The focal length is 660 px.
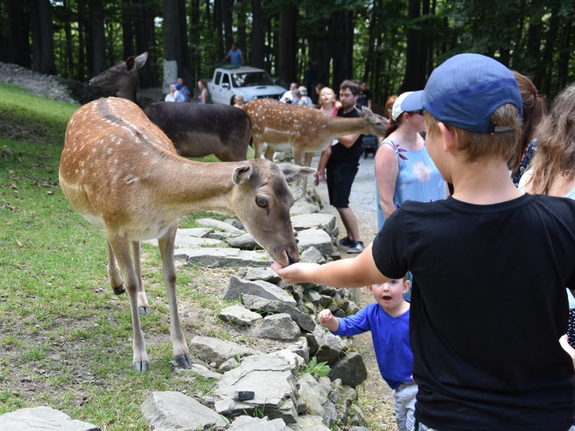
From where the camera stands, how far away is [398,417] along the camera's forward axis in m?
4.17

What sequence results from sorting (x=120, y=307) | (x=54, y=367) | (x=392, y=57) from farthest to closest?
(x=392, y=57) → (x=120, y=307) → (x=54, y=367)

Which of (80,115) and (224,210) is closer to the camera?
(224,210)

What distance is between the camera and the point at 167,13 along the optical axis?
905 inches

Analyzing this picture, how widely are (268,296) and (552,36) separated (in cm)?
1960

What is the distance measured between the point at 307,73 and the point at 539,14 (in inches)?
516

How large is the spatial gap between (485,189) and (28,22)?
3711 centimetres

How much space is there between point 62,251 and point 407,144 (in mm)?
3760

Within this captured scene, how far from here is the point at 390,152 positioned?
15.6 ft

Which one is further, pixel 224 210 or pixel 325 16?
pixel 325 16

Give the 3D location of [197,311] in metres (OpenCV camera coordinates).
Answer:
(-0.75, 0.80, 5.47)

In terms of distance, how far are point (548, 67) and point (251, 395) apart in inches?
935

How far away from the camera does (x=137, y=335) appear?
4.45 meters

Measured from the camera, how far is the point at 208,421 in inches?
142

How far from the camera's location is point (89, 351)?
14.9 ft

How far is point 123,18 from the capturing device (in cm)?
3024

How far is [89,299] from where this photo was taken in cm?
543

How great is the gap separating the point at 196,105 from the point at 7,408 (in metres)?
7.93

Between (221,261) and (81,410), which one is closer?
(81,410)

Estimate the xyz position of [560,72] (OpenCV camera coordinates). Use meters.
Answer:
(9.77, -5.12, 23.56)

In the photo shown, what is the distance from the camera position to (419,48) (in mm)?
26692

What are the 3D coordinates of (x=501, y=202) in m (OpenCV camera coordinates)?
(0.60, -0.04, 1.85)

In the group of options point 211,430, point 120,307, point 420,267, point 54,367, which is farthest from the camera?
point 120,307
